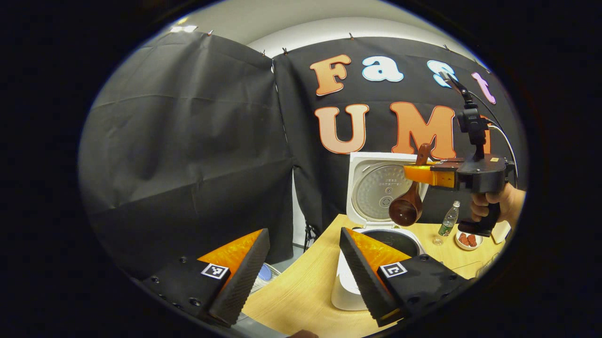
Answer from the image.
Give me the range from the camera to the spot at x=373, y=181.
(A) 194 mm (B) 378 mm
Answer: (B) 378 mm
Distance of the spot at x=313, y=173 from the lens?
(A) 1071 mm (B) 742 mm
Answer: (A) 1071 mm
Is the spot at x=341, y=195 farther from the camera than the spot at x=423, y=204?
(A) No (B) Yes
Answer: (B) Yes
Find the distance between the spot at x=216, y=151 and the camera.
(A) 2122 mm (B) 596 mm (C) 4004 mm (D) 1125 mm
Answer: (B) 596 mm
